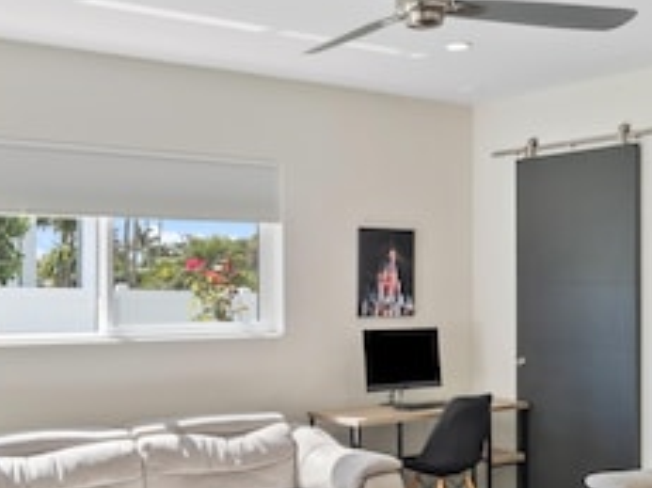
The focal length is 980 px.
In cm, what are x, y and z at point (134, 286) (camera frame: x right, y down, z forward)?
(-98, 21, 491)

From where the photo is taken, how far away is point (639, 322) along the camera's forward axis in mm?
5404

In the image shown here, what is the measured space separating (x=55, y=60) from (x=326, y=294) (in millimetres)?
1964

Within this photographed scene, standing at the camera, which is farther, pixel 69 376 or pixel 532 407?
pixel 532 407

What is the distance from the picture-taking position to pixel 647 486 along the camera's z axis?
4.32 metres

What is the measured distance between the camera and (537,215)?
233 inches

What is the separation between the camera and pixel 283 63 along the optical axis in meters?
5.11

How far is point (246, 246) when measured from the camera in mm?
5426

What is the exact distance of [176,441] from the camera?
4447 mm

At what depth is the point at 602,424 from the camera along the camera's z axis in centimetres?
548

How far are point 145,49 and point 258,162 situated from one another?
0.92 m

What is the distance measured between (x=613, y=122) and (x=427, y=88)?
1.01 metres

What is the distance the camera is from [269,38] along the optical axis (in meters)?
4.61

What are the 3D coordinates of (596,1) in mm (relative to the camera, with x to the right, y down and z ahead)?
(1036, -928, 4222)

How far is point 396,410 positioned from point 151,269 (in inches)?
62.2

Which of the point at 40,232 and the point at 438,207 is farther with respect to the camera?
the point at 438,207

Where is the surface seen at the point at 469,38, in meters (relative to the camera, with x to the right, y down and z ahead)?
(0.62, -0.91, 4.76)

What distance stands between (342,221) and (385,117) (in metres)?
0.70

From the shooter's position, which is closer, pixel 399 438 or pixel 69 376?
pixel 69 376

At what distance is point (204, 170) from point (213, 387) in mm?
1128

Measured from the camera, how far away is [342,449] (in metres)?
4.75
